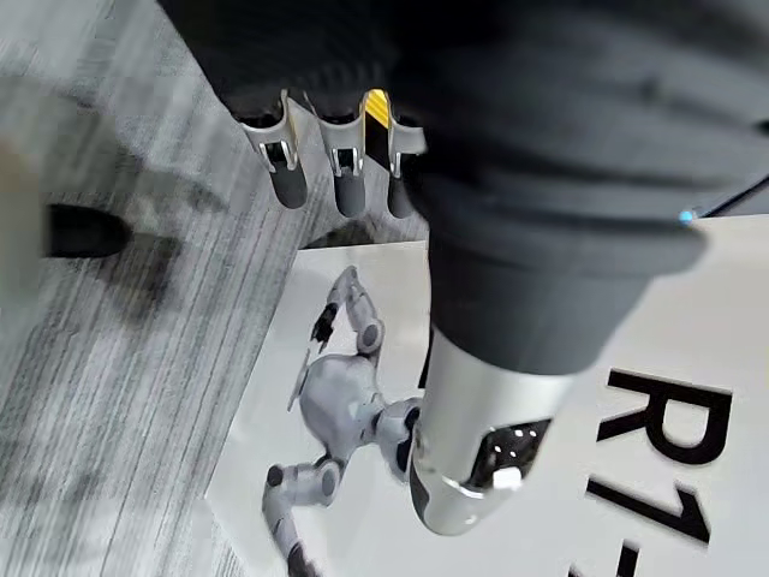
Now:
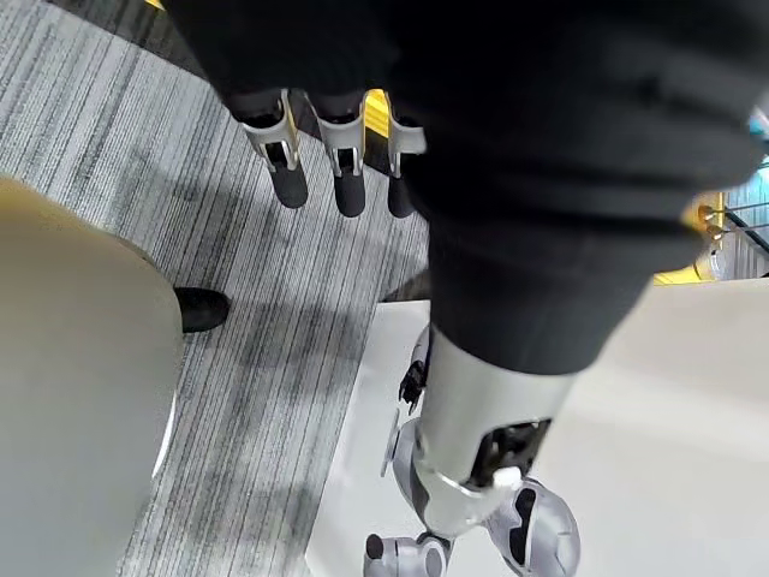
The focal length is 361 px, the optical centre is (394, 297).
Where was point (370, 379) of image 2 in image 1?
[284, 321]
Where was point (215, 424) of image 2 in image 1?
[107, 361]
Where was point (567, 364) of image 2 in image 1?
on the gripper
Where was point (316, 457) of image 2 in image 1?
[223, 400]
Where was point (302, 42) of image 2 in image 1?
on the gripper
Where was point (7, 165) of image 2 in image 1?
out of view
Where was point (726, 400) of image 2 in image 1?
hidden
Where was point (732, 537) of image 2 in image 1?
[568, 430]
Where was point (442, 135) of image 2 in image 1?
on the gripper
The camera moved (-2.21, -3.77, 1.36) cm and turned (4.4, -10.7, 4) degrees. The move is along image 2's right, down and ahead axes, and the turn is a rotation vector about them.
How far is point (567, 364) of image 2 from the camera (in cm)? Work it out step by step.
Match in image 1: it moves with the camera, so can't triangulate
Estimated depth ≈ 7.6 cm
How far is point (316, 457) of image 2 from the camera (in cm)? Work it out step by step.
Match in image 1: (223, 400)
Lens distortion: small
Corrected for the turn = (223, 400) rotated by (-4.4, 10.7, -4) degrees = (304, 432)
Shift in y = 432 − 457 = -25 px
Pixels from centre = 432 − 297 = 135 px
Depth = (focal length × move down − pixels from centre × move ahead) ÷ shift = (361 × (-3.77) − 135 × 1.36) ÷ (-25) = (-1360.97 − 183.6) ÷ (-25) = -1544.57 ÷ (-25) = 61.8 cm
